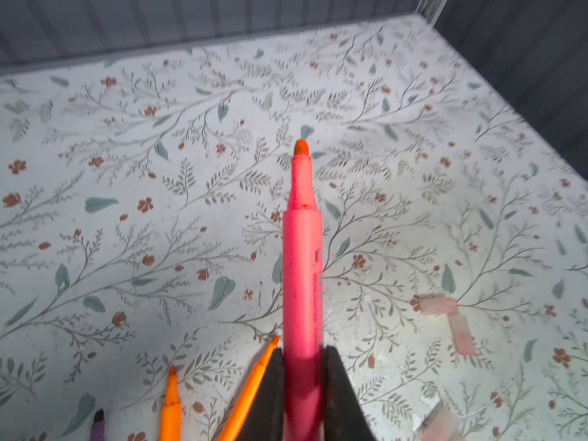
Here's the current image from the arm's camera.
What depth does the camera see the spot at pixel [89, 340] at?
It's roughly 221 mm from the lens.

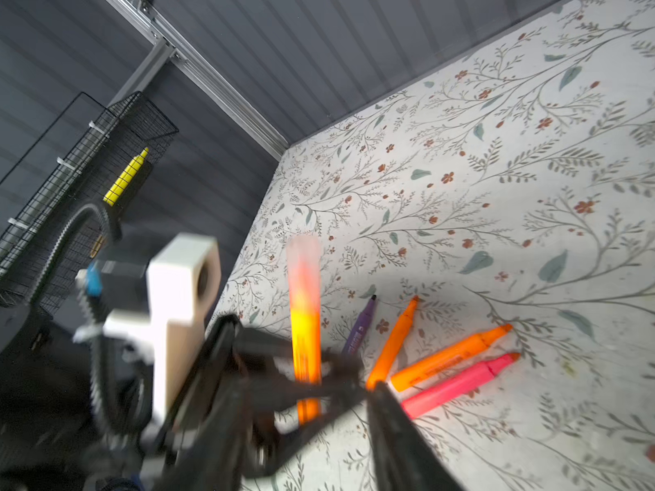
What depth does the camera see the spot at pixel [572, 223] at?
It's roughly 260 mm from the lens.

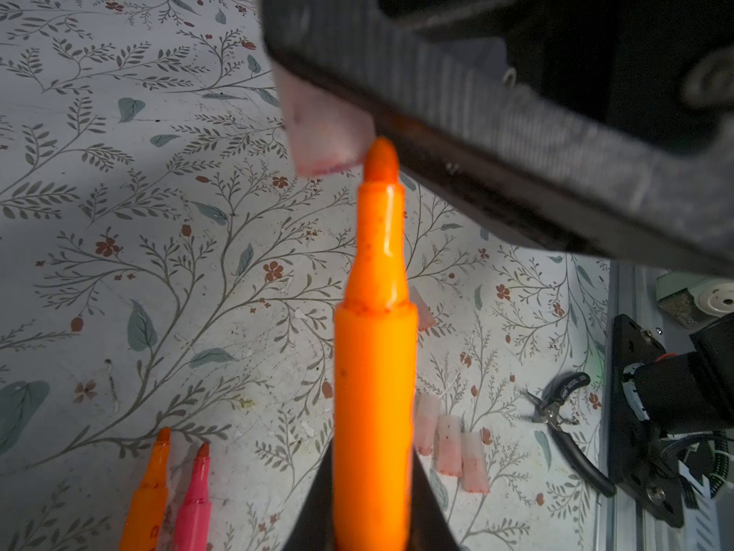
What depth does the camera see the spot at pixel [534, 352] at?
It's roughly 307 mm from the lens.

